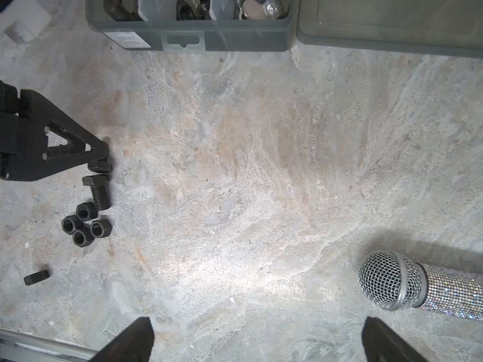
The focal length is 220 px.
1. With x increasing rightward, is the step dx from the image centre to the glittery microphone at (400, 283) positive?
yes
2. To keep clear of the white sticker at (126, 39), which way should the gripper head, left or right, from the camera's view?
right
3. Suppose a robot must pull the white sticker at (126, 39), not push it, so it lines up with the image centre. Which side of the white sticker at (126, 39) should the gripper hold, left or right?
right
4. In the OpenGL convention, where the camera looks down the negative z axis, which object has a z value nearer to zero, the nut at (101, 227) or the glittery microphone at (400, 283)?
the glittery microphone
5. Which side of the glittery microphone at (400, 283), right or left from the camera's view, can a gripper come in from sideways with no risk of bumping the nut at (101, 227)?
right
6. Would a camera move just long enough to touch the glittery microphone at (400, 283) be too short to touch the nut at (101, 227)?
yes
